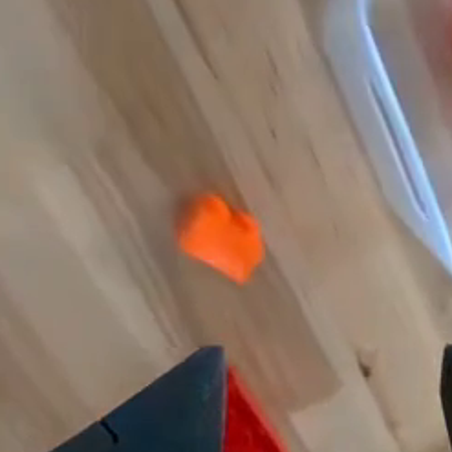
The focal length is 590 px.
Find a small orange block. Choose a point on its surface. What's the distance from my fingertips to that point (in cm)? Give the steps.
Where the fingertips would meet: at (341, 370), depth ~ 10.9 cm
Small orange block: at (222, 242), depth ~ 24.8 cm
Ahead = object depth - fingertip depth = 24.8 - 10.9 = 13.9 cm
Right of the fingertips ~ -3.6 cm
Down from the fingertips ~ -3.0 cm
Total distance = sqrt(ahead**2 + right**2 + down**2) = sqrt(13.9**2 + (-3.6)**2 + (-3.0)**2) = 14.7 cm
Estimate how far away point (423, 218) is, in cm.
29.6
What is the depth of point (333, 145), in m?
0.274
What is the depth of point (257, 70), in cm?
25.5
